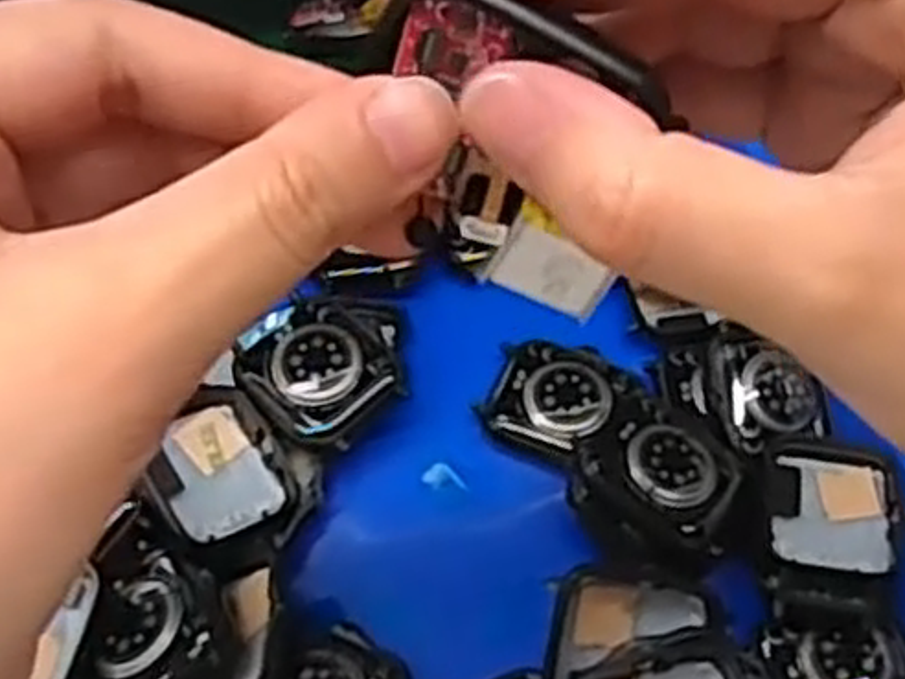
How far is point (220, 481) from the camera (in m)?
0.33
